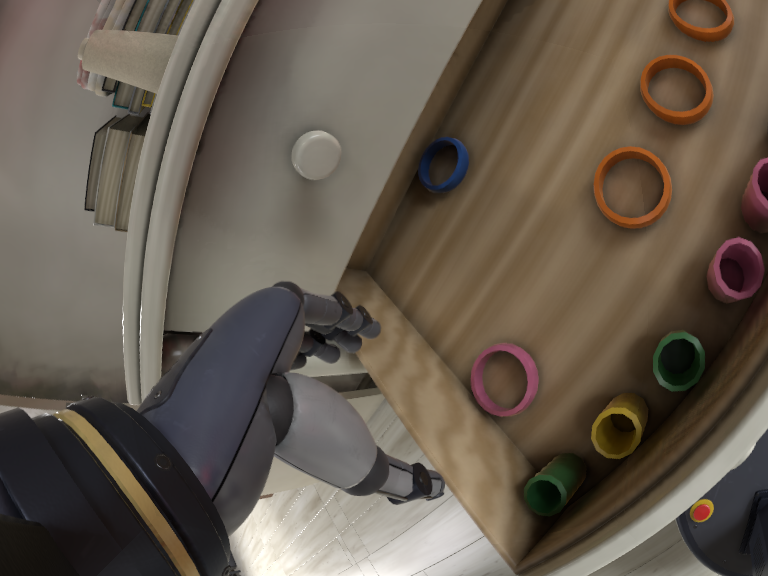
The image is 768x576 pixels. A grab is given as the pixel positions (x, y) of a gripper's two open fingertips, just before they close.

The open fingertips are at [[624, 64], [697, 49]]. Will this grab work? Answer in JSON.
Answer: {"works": false, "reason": "slips"}

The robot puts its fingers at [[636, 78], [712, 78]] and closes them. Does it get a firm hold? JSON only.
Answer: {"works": true}

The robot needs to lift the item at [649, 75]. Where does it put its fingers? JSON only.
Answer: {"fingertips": [[634, 92], [720, 93]]}

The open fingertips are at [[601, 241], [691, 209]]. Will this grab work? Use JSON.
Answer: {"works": false, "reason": "slips"}

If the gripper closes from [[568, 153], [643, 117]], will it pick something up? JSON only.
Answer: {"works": false, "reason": "misses"}

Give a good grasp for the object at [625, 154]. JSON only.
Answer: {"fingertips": [[590, 206], [675, 172]]}

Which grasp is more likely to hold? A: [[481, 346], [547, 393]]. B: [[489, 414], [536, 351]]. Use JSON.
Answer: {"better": "A", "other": "blocked"}

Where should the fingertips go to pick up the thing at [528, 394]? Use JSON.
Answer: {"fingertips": [[489, 341], [538, 407]]}

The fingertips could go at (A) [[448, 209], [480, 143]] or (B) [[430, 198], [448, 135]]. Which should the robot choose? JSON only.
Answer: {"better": "B", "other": "slips"}

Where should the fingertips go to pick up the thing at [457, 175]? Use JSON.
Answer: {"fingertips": [[429, 197], [462, 135]]}

